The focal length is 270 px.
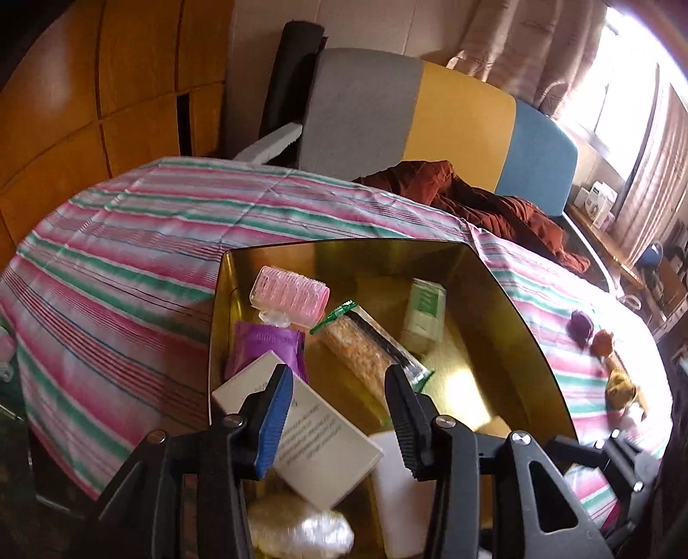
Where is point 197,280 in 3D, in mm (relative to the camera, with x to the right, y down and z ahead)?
(-157, -22, 267)

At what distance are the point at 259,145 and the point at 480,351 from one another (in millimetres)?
704

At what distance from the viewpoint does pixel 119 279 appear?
0.816 ft

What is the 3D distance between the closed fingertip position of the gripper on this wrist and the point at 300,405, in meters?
0.037

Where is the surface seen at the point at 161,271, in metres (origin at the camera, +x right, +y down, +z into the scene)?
(-0.212, -0.034, 0.267)

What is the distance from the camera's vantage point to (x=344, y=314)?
9.52 inches

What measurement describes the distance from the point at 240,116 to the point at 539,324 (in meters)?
1.415

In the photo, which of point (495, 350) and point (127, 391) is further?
point (495, 350)

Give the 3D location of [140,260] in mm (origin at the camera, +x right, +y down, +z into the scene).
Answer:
(-259, -52, 274)

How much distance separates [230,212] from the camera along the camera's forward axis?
0.357 metres

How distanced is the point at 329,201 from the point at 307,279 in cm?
21.7

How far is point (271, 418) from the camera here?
0.086m

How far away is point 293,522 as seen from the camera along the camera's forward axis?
4.37 inches

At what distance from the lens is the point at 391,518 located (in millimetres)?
124

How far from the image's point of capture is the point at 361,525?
138 mm

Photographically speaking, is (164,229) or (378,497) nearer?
(378,497)

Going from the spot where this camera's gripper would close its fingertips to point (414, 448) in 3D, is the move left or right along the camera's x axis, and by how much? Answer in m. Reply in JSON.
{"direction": "right", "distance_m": 0.025}

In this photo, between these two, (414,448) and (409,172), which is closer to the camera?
(414,448)

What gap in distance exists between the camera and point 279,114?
83.9cm

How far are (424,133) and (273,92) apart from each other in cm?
60.9

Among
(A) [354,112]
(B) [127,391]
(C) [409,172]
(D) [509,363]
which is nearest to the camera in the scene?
(B) [127,391]

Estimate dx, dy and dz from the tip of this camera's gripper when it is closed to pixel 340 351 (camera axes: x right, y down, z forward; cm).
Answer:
(0.2, 0.7, 8.4)

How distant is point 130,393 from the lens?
6.71 inches

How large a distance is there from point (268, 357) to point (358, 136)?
0.907 meters

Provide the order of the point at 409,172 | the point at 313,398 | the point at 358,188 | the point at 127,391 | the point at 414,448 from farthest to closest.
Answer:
the point at 409,172 > the point at 358,188 > the point at 127,391 > the point at 313,398 > the point at 414,448

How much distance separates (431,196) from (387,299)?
37.2cm

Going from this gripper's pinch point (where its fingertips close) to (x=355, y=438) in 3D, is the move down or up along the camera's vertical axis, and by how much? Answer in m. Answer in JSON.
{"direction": "down", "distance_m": 0.042}
